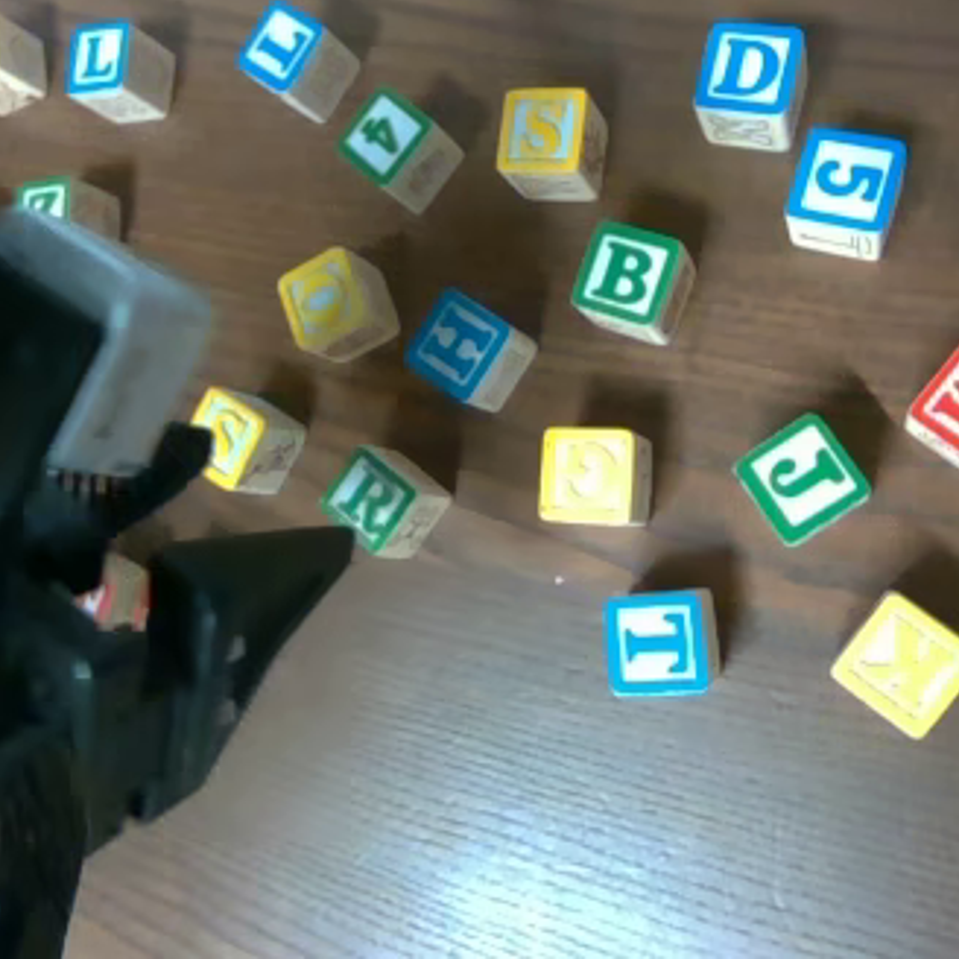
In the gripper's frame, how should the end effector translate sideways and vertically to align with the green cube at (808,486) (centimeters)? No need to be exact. right 8 cm and down 6 cm
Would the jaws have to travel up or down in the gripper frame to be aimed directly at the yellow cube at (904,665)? down
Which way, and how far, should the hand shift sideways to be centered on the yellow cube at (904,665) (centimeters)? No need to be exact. right 11 cm
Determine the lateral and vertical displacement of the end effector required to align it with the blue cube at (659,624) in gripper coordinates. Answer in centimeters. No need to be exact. right 4 cm and down 10 cm
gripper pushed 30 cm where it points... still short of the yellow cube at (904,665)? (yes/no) no
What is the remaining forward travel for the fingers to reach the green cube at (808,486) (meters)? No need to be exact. ~0.18 m
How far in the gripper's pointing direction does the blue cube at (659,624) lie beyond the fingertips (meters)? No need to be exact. ~0.17 m
